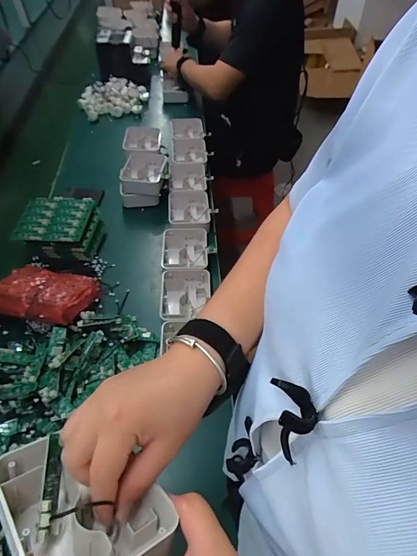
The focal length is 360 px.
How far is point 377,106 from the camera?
0.217 m

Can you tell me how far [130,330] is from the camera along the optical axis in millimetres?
689

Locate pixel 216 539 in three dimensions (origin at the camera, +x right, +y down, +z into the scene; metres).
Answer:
(0.006, 0.179, 0.246)

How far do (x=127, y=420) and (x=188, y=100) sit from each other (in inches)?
48.84

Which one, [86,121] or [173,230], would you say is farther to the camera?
[86,121]

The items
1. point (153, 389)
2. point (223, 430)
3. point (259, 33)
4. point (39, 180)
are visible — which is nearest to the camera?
point (153, 389)

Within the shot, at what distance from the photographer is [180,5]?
3.923 ft

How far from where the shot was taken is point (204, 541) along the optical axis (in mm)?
243

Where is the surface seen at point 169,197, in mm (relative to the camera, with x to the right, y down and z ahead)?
(-96, -199, 892)

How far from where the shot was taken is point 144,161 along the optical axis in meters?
0.945

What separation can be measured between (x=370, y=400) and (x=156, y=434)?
0.159 meters

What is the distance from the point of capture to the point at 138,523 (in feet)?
0.925

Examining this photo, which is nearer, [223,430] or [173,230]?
[223,430]

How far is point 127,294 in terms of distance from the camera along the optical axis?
75.6 centimetres

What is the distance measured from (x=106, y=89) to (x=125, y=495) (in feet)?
4.430

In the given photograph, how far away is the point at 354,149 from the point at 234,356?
7.34 inches

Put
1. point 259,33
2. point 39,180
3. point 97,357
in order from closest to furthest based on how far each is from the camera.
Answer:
point 97,357 → point 259,33 → point 39,180

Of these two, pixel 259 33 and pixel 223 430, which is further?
pixel 259 33

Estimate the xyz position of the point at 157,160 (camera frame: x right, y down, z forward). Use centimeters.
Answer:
(-13.5, -31.2, 95.7)

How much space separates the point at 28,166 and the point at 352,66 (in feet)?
6.814

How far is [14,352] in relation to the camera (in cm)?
61.2

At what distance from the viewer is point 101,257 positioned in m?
0.810

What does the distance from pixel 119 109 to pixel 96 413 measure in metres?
1.186
